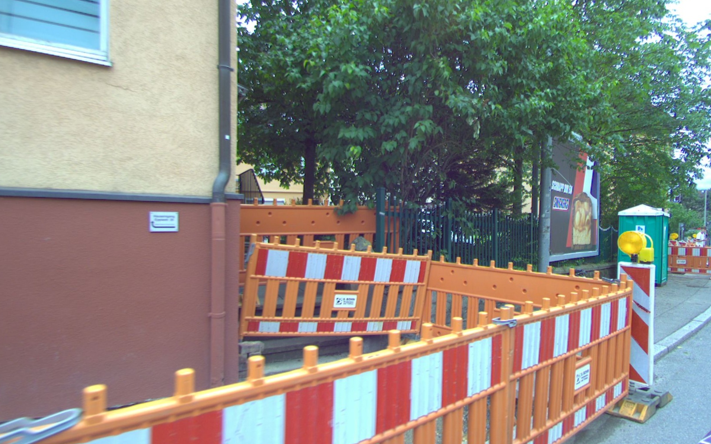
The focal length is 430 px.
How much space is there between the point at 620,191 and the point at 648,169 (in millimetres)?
1321

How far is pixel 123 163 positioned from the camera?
3441mm

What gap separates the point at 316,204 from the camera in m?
5.07

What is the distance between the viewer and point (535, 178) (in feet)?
29.2

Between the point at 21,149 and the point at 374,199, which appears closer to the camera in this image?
the point at 21,149

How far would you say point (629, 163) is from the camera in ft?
47.4

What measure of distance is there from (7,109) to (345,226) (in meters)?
3.27

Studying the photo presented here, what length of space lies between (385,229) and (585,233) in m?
7.34

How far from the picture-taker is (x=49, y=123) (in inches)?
127

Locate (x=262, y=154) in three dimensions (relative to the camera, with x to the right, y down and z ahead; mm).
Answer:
(-2456, -1717, 11473)

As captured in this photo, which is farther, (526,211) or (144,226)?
(526,211)

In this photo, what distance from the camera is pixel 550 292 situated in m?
8.87

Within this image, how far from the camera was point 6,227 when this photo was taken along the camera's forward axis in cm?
303

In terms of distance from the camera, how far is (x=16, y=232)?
3.05 metres

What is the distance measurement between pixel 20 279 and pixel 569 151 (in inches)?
332

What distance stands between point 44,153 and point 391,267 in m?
3.24

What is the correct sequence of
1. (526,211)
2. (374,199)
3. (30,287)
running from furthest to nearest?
(526,211) > (374,199) > (30,287)

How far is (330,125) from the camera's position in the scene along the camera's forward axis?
16.6 ft

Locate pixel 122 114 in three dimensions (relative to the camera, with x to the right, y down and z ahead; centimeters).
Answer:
(-184, -82, 346)

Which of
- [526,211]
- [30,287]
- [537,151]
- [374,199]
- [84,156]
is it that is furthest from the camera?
[526,211]

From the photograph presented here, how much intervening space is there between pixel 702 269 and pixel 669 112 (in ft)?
21.9

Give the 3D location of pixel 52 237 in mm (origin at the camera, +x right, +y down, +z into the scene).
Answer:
(-2178, 110, 3165)

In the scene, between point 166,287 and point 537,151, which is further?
point 537,151
